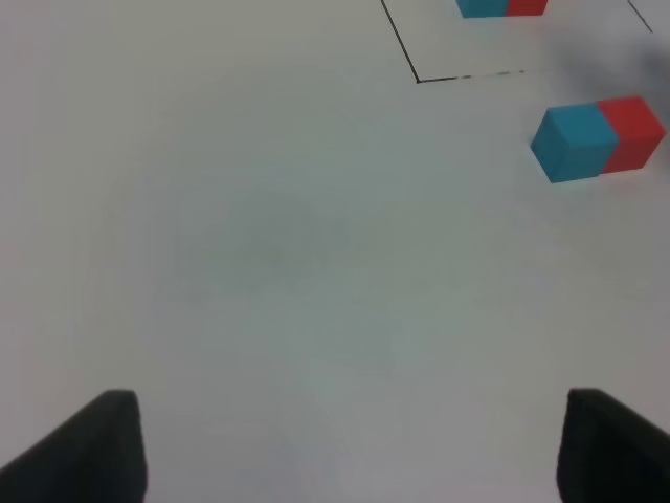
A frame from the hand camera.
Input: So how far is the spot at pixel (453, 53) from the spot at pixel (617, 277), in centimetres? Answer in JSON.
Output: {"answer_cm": 23}
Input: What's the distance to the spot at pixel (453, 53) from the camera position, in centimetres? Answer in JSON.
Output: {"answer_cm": 54}
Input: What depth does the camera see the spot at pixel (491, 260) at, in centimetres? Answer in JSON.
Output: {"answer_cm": 42}
